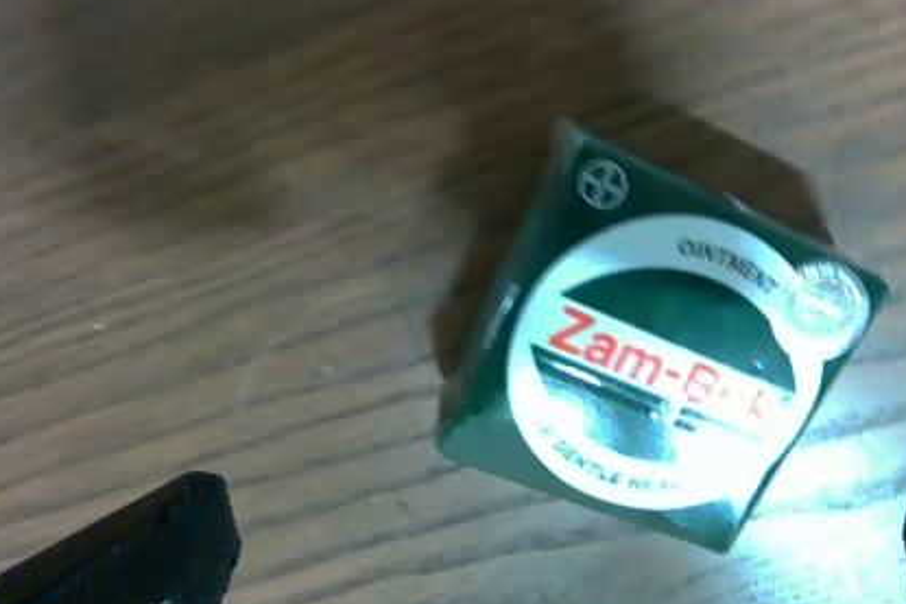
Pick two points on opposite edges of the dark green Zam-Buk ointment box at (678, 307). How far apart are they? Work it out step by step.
Physical span ~ 6.2 cm
Edges: (587, 506), (729, 199)
Span in pixels = sqrt((729 - 587)**2 + (506 - 199)**2) = 338 px
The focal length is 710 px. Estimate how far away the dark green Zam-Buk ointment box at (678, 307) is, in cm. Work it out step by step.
Depth = focal length * physical span / span in pixels = 710 * 6.2 / 338 = 13.0 cm
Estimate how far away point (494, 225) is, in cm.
14.6
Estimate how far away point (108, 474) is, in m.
0.158
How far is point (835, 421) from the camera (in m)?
0.160
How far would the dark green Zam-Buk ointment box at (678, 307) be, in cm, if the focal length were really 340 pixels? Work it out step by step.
Depth = focal length * physical span / span in pixels = 340 * 6.2 / 338 = 6.2 cm
